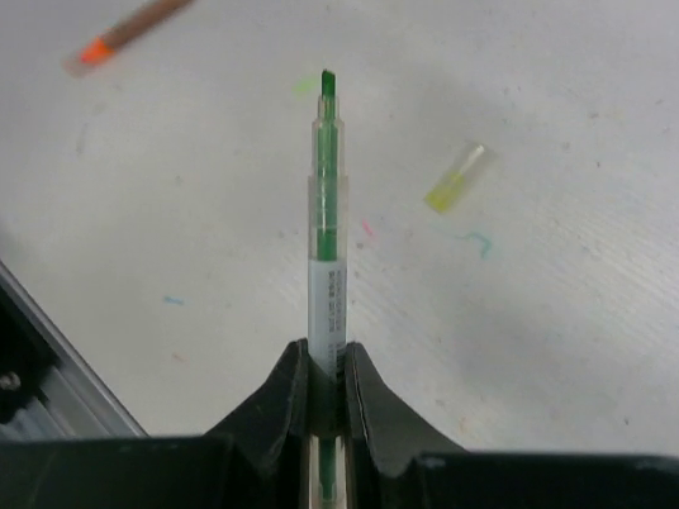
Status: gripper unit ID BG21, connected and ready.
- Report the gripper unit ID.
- The gripper unit ID is BG21.
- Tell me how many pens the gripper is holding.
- The gripper is holding one pen.
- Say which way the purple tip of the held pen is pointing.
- The tip is green, and points up.
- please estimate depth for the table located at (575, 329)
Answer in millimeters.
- I'd estimate 239 millimetres.
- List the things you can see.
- I can see a green pen in a black gripper, an orange-tipped pen, a small clear and yellow cap, and a pale marked surface.
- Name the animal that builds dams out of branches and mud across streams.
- Beavers build dams out of branches and mud.
